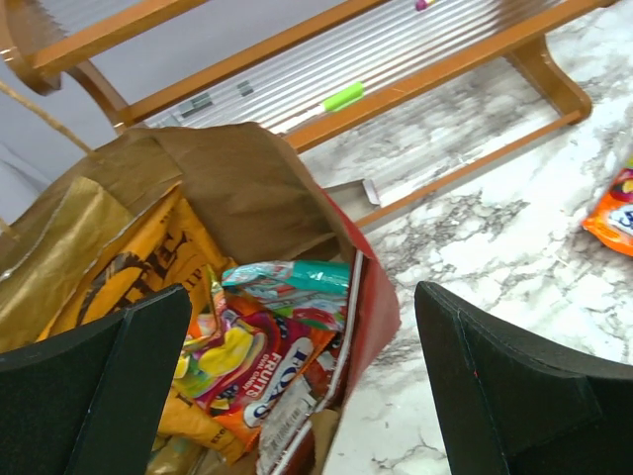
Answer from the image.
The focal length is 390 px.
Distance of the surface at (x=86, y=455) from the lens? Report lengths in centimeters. 8.2 centimeters
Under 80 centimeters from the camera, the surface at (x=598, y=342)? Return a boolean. true
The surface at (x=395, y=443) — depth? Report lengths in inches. 15.4 inches
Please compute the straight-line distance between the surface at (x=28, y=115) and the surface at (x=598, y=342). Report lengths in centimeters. 71.3 centimeters
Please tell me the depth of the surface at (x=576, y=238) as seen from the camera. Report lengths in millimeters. 437 millimeters
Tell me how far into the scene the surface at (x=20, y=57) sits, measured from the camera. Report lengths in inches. 9.1 inches
